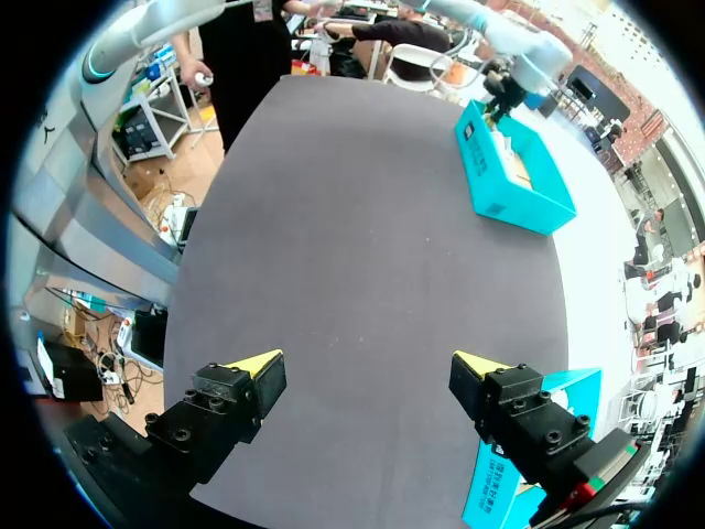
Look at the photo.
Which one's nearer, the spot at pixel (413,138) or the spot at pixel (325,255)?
spot at pixel (325,255)
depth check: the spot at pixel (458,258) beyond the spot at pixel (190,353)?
Yep.
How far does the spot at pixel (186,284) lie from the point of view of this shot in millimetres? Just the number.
351
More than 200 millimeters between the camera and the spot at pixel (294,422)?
Yep.
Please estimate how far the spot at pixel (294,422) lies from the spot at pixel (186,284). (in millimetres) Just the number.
327
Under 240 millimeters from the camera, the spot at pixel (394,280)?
Nope.
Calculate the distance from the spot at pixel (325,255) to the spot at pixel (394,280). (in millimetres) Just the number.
137
